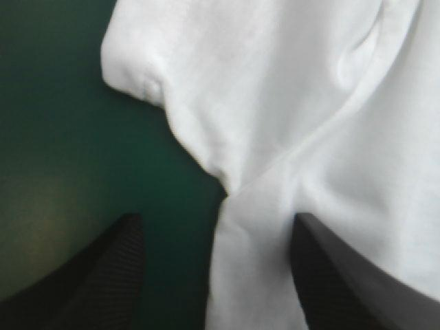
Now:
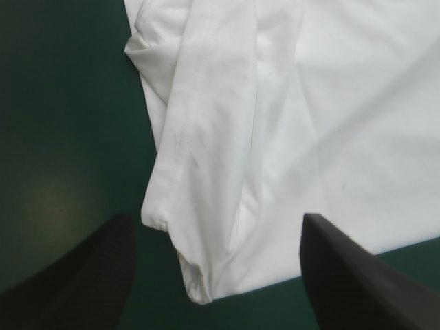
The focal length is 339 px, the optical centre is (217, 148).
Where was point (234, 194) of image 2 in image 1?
out of view
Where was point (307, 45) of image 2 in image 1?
out of view
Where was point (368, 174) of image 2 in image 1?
out of view
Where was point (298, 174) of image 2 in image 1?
out of view
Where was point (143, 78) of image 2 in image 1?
out of view
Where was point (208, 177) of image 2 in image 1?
out of view
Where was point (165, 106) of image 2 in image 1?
out of view
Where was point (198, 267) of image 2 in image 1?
out of view
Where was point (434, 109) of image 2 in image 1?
out of view
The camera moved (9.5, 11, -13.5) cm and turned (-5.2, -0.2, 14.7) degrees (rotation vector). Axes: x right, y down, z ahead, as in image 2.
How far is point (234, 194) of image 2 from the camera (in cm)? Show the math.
Match in image 1: out of view, so can't triangulate
Depth by eye ≈ 25.2 cm
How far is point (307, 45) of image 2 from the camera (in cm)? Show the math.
Match in image 1: out of view, so can't triangulate
Depth by eye ≈ 28.1 cm
